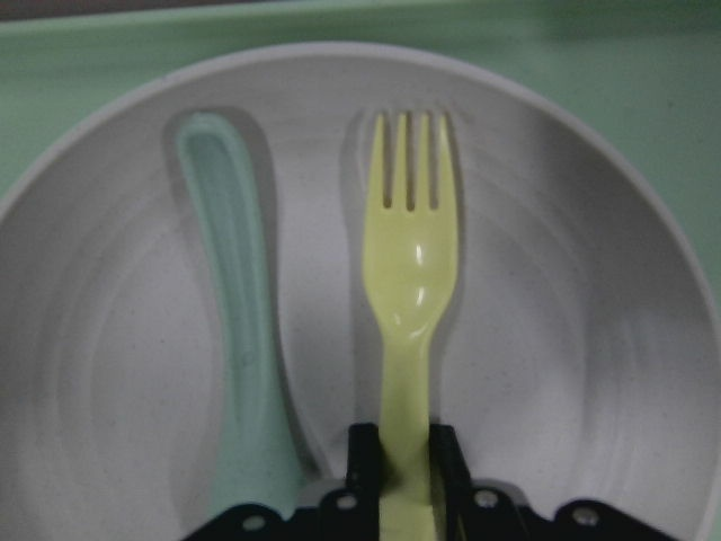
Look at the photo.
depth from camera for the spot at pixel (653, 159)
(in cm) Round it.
Its depth is about 15 centimetres.
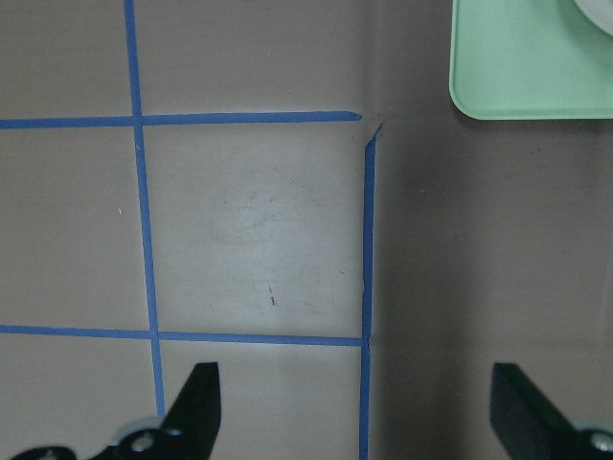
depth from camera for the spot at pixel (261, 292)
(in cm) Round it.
Its depth is about 49 centimetres.
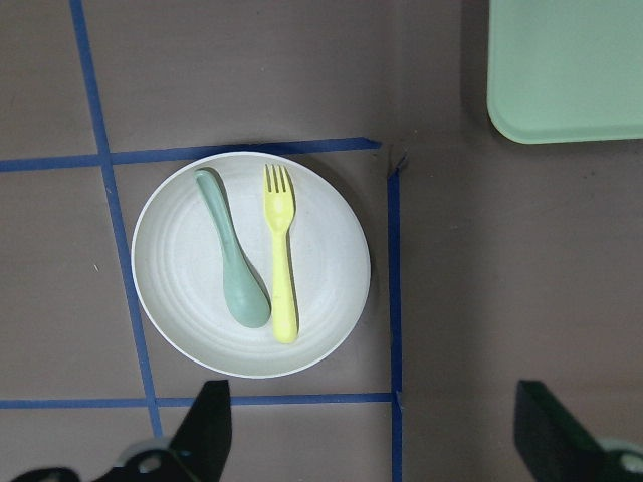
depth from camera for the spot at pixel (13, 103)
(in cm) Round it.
Its depth is about 39 centimetres.
